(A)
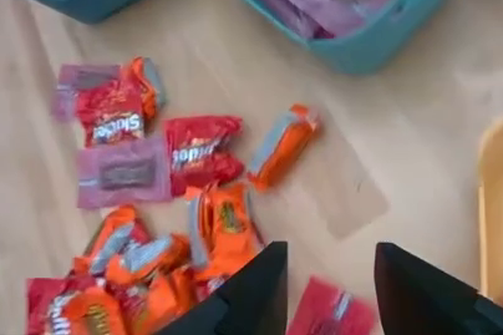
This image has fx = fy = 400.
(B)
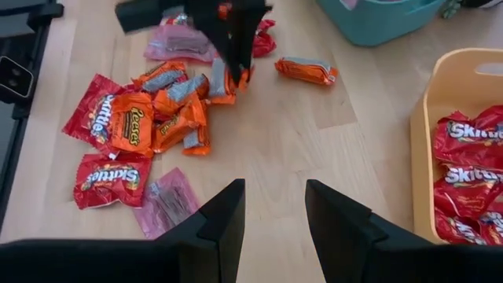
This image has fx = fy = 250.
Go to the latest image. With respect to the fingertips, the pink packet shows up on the left side of the frame.
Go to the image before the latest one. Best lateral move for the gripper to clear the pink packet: right.
